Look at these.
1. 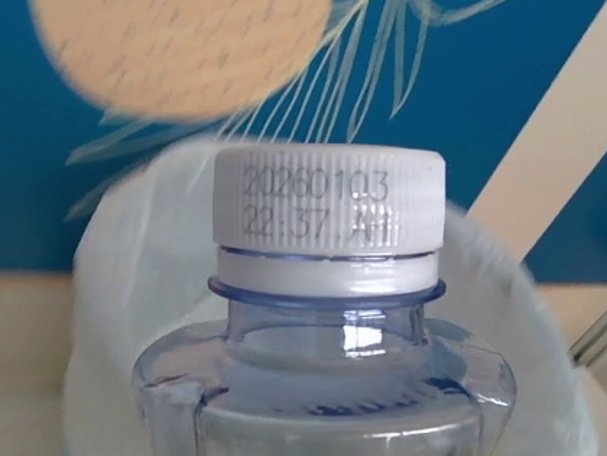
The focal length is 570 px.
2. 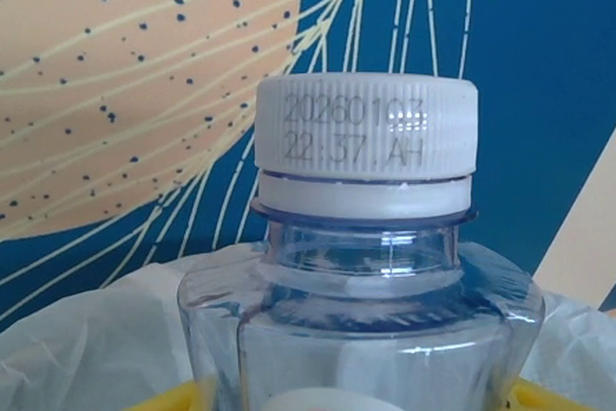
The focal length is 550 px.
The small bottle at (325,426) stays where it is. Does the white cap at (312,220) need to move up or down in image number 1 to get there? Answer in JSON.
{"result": "down"}
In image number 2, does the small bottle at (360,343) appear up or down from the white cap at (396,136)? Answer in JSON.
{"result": "down"}
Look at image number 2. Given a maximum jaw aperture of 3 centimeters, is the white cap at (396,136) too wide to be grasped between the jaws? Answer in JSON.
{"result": false}
